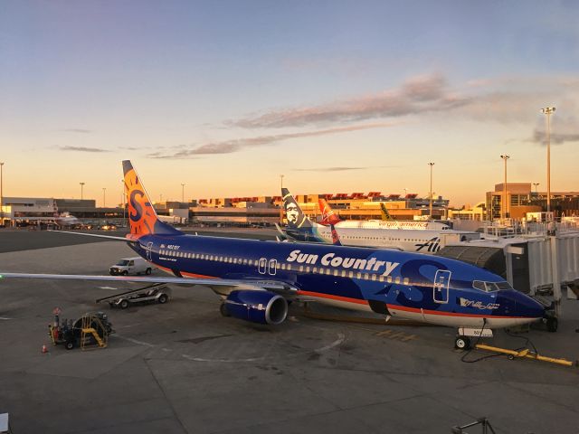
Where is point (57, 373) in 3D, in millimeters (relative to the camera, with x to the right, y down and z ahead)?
(-8490, 5742, 16078)

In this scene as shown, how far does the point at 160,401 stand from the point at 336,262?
1158cm

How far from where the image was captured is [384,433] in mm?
11875

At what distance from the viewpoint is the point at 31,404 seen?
13453mm

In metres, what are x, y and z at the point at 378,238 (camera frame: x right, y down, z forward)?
(10.85, 2.59, 53.50)

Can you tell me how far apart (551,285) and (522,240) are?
3277mm

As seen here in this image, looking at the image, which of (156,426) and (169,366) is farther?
(169,366)

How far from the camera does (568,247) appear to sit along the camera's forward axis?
24.6 m

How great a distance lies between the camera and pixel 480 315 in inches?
716

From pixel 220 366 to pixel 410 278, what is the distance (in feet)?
30.2

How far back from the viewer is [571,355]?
18453 mm

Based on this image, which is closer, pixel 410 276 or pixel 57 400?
pixel 57 400

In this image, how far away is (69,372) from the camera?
16.3m

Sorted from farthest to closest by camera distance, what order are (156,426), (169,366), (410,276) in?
(410,276), (169,366), (156,426)

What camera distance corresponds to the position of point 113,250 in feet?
227

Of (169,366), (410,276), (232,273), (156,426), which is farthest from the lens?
(232,273)

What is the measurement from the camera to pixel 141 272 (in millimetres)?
42719

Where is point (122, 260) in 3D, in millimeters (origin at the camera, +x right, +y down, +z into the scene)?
(-16189, 4256, 42625)

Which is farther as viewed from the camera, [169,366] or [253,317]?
[253,317]

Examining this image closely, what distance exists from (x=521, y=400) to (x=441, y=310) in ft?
17.2

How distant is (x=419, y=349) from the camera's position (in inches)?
765

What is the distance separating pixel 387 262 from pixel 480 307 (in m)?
4.68

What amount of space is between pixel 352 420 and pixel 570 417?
643 centimetres
